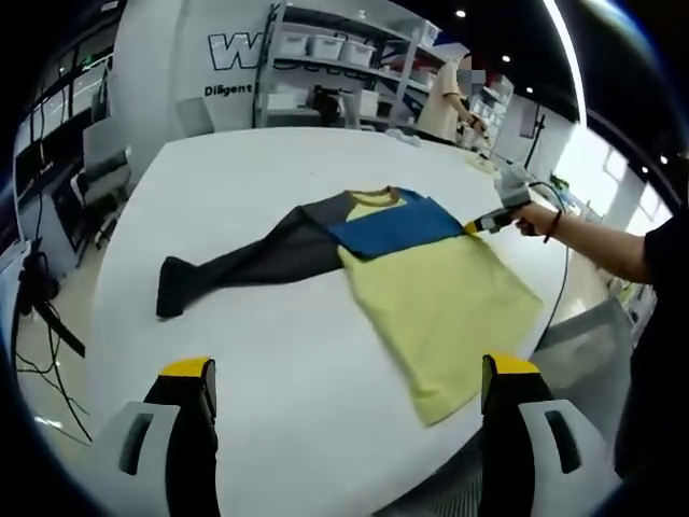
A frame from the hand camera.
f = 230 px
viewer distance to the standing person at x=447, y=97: 125.0 cm.
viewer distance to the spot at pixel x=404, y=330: 25.7 cm.
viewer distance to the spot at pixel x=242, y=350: 20.2 cm.
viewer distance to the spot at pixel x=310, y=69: 196.6 cm.
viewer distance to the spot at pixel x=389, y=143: 99.7 cm.
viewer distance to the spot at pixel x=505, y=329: 28.2 cm.
